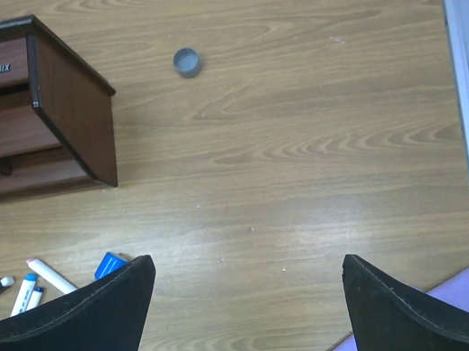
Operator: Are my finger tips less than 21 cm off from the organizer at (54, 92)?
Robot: nope
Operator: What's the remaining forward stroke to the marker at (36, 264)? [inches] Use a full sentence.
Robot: The along-axis distance from the fingertips to the marker at (36, 264) works out to 5.8 in.
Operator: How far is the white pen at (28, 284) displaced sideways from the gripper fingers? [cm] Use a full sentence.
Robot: The side-to-side move that centers the gripper on the white pen at (28, 284) is 26.7 cm left.
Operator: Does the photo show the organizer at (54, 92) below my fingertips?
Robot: Nope.
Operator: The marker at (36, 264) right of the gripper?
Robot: nope
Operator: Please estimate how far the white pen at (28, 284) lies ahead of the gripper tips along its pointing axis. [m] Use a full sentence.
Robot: Along the tool axis, the white pen at (28, 284) sits beyond the tool tip by 0.127 m.
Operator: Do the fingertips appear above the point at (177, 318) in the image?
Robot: Yep.
